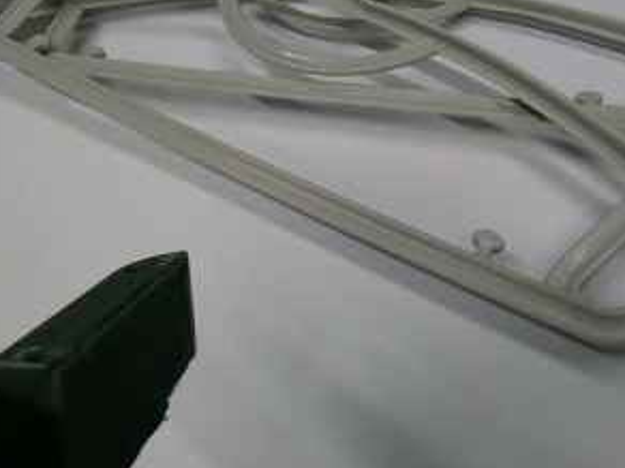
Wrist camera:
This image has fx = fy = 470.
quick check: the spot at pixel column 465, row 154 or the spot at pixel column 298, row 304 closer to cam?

the spot at pixel column 298, row 304

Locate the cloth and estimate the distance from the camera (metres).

not in view

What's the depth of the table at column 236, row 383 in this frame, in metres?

roughly 0.146 metres

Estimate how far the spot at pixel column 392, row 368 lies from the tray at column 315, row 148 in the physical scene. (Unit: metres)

not in this picture

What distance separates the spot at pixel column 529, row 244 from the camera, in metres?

roughly 0.154 metres

